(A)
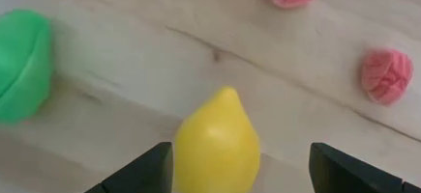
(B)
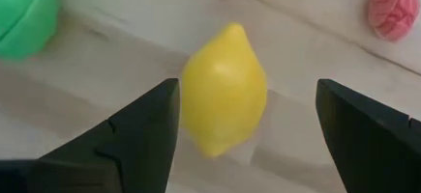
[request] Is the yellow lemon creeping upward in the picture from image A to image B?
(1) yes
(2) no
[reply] 1
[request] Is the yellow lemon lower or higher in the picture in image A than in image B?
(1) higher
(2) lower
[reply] 2
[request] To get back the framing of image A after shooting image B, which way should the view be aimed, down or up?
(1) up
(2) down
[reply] 1
